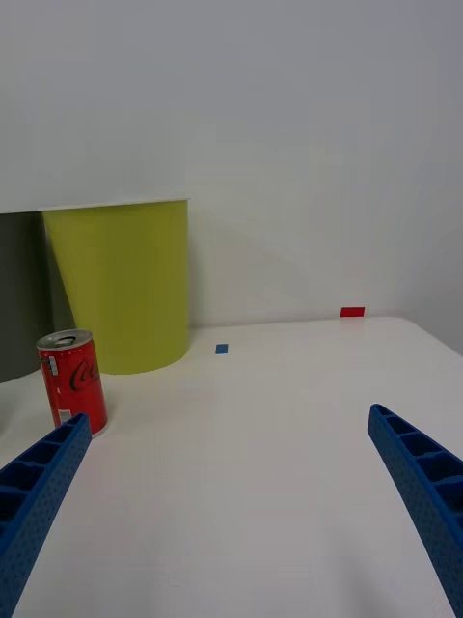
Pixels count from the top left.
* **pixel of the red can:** (x=70, y=379)
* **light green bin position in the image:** (x=120, y=284)
